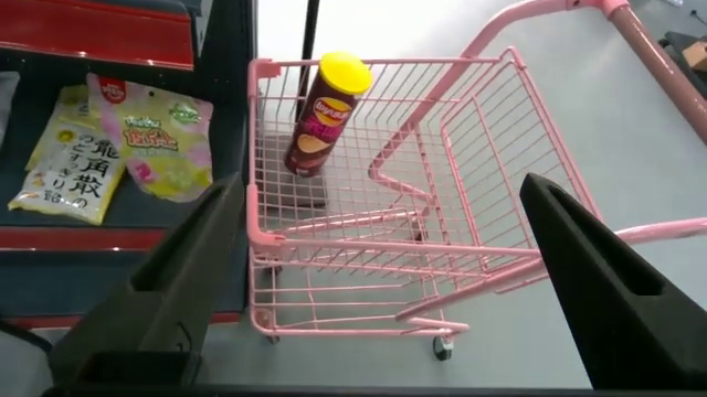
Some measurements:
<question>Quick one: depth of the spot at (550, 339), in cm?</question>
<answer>Around 124.6 centimeters</answer>
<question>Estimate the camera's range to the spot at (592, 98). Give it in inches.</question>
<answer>Around 80.7 inches</answer>
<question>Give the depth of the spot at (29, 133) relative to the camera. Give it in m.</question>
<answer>Around 0.629 meters</answer>
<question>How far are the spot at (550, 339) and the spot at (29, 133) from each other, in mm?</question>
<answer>Around 1503 millimeters</answer>
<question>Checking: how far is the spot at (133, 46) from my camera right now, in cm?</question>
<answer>Around 27.9 centimeters</answer>
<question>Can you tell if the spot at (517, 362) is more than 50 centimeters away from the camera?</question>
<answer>Yes</answer>
